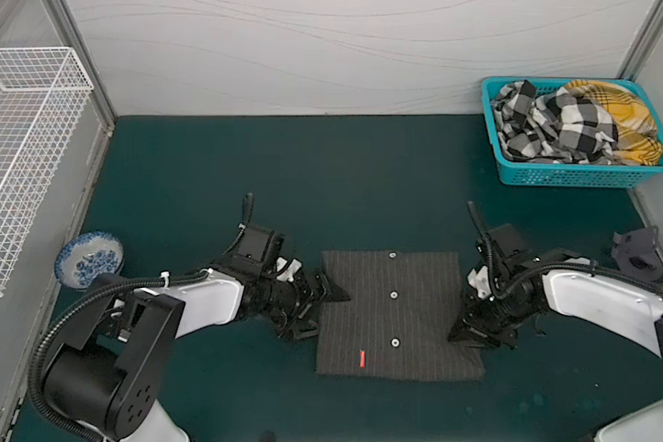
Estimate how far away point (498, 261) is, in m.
0.765
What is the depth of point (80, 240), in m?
0.970
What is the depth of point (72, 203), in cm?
113.1
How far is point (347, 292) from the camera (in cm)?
92.8
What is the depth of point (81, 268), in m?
0.969
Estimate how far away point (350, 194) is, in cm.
83.9
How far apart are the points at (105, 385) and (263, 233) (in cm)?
35.6
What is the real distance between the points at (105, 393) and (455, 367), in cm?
56.2
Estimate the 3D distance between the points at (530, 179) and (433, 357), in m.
0.442
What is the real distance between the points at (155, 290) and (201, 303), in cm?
6.6
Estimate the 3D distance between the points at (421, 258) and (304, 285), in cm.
25.4
